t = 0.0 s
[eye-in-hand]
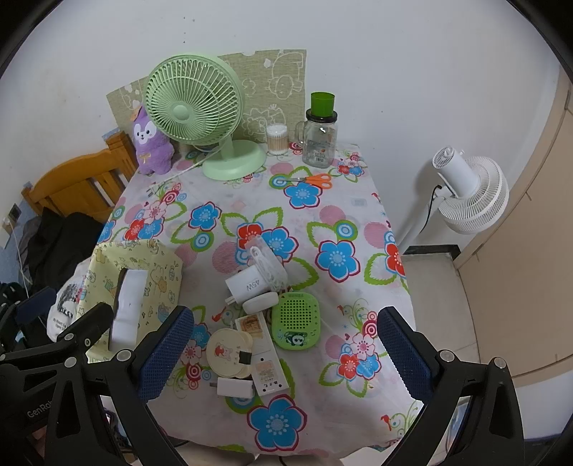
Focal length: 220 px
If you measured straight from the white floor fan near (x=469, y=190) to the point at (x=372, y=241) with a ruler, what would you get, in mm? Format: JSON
{"estimate_mm": 435}

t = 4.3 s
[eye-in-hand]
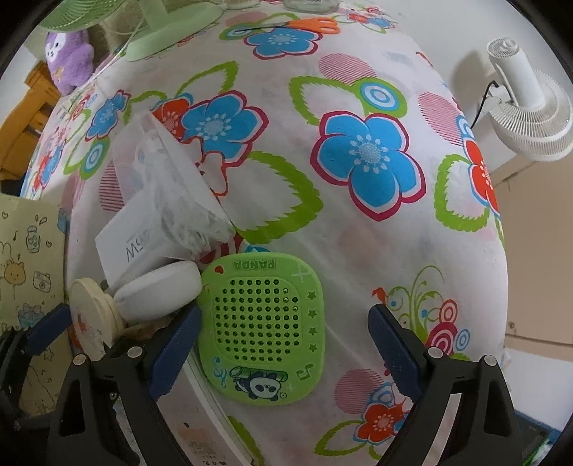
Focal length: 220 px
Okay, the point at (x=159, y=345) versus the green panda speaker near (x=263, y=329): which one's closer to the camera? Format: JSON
{"estimate": "point at (x=159, y=345)"}

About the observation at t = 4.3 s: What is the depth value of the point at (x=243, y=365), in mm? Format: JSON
{"estimate_mm": 110}

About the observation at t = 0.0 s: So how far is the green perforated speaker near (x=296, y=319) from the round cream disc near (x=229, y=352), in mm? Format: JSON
{"estimate_mm": 110}

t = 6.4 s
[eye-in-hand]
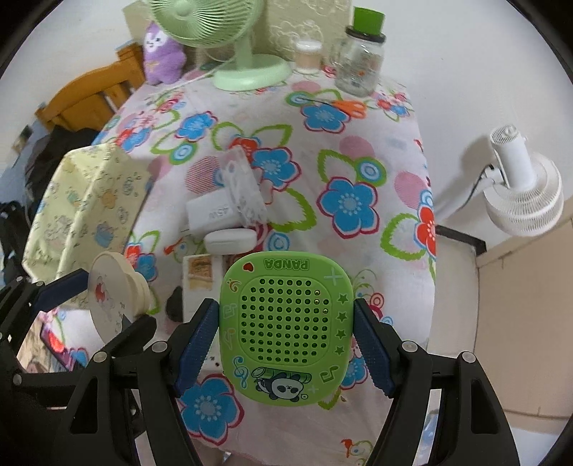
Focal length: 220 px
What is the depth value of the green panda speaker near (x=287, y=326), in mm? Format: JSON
{"estimate_mm": 111}

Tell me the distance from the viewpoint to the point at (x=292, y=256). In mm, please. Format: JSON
{"estimate_mm": 115}

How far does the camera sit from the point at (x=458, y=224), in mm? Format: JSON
{"estimate_mm": 902}

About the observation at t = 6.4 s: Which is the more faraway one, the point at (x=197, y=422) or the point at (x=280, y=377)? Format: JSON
{"estimate": "point at (x=197, y=422)"}

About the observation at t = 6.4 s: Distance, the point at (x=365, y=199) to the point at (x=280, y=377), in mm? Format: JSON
{"estimate_mm": 230}

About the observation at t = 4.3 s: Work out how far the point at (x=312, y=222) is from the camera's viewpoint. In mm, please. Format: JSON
{"estimate_mm": 127}

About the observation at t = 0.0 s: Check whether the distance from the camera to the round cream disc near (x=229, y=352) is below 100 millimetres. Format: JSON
{"estimate": false}

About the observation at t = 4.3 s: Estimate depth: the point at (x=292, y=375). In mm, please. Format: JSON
{"estimate_mm": 107}

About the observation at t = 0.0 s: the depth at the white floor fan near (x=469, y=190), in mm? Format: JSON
{"estimate_mm": 483}

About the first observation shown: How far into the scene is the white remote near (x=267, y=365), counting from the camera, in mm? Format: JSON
{"estimate_mm": 273}

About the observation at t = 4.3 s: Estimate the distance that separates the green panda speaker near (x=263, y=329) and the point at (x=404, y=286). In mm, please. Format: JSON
{"estimate_mm": 87}

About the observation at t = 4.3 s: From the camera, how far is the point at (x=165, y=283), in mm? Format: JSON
{"estimate_mm": 94}

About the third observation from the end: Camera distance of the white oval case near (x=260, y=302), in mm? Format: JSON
{"estimate_mm": 306}

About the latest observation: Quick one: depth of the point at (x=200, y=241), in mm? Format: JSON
{"estimate_mm": 249}

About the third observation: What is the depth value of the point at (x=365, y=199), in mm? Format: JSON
{"estimate_mm": 263}

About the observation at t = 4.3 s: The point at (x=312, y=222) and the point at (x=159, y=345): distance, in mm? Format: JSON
{"estimate_mm": 102}

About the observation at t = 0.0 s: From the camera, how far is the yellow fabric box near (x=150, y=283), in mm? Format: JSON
{"estimate_mm": 263}

